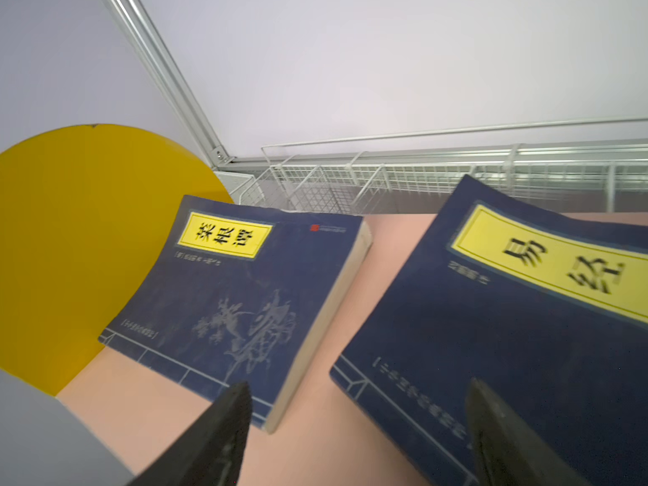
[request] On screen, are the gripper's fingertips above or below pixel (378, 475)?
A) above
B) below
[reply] A
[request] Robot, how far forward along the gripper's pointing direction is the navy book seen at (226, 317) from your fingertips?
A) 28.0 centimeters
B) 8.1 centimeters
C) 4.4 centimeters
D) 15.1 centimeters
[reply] B
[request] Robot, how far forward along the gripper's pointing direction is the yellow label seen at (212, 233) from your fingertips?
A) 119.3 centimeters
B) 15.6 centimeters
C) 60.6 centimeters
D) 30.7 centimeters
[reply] B
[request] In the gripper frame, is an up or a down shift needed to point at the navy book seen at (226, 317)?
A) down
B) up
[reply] A
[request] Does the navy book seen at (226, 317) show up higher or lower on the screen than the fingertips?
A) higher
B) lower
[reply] A
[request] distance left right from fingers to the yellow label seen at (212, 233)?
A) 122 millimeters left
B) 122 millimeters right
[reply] A
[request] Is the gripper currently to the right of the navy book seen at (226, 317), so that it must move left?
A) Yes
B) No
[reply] A
